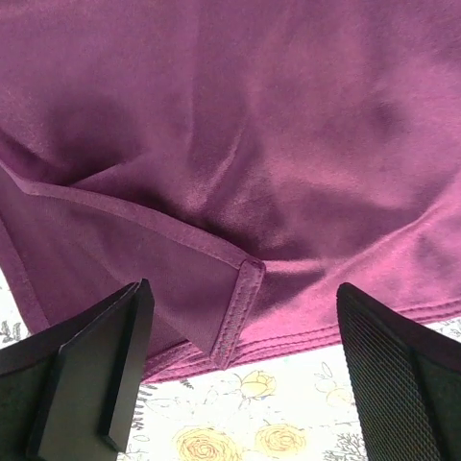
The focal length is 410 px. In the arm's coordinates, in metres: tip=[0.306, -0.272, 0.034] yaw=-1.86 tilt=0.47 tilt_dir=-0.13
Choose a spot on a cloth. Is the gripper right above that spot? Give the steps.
Cloth: pixel (253, 151)
Going straight down, the gripper lands at: (244, 270)
Error right in the image ≈ 0.002 m
Error up in the image ≈ 0.045 m
Image right, in the arm's axes = (cos(yaw), sin(yaw)) = (cos(-1.86), sin(-1.86)) = (-0.285, -0.958)
Image up, in the arm's axes = (-sin(yaw), cos(yaw)) = (0.958, -0.285)
Move = error right × image right + error up × image up = 0.002 × (-0.285, -0.958) + 0.045 × (0.958, -0.285) = (0.043, -0.015) m
Goal = tip + move = (0.306, -0.272) + (0.043, -0.015) = (0.349, -0.287) m
Distance to move = √(0.043² + (-0.015)²) = 0.046 m
Lined up (within 0.02 m)? 0.046 ≥ 0.02, so no
